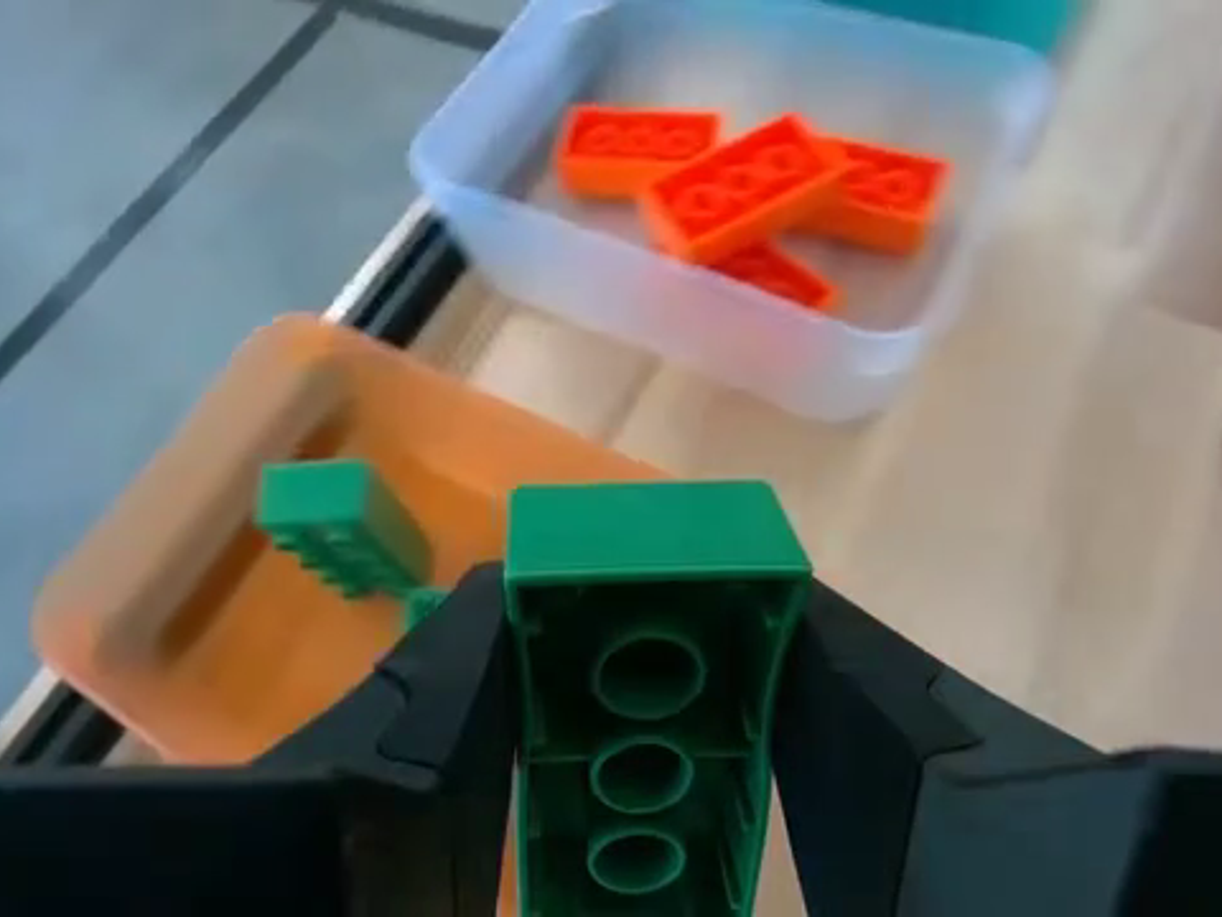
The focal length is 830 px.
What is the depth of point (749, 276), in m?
0.30
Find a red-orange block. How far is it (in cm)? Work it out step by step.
Location: (877, 217)
Edge pixels: (867, 246), (887, 148)
Size in pixels = √((887 - 867)² + (246 - 148)²) = 100 px
Real size ≈ 3.8 cm
Distance from the camera = focal length × real size / size in pixels = 830 × 3.8 / 100 = 31.5 cm
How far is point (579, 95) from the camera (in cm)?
35.2
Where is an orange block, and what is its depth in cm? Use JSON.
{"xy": [622, 143], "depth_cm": 33.4}
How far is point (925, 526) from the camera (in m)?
0.26
